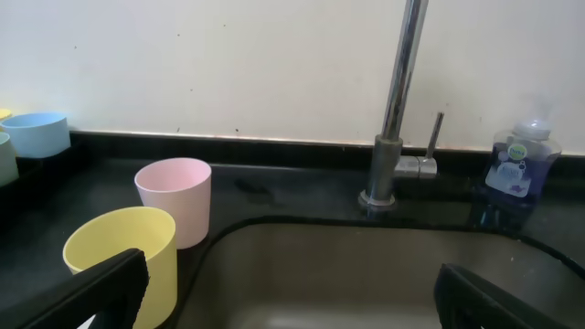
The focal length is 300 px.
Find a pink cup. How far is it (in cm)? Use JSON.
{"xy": [174, 181], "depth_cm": 35.0}
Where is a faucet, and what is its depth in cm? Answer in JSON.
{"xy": [393, 164], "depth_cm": 40.3}
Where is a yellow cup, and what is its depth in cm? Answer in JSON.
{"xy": [137, 227], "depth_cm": 26.8}
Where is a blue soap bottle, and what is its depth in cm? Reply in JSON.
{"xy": [525, 151], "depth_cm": 43.2}
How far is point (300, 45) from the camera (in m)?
0.450
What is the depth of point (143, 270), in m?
0.095
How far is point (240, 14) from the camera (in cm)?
43.3
